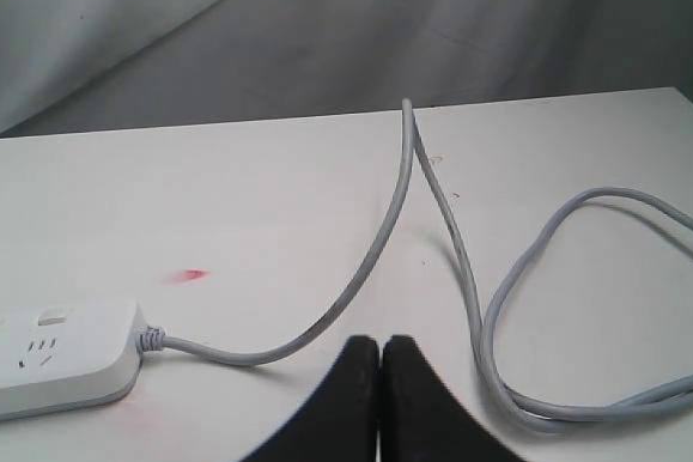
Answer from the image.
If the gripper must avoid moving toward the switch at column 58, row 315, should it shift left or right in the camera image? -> Right
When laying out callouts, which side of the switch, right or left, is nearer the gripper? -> Right
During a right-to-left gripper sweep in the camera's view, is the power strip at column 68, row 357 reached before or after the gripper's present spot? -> After
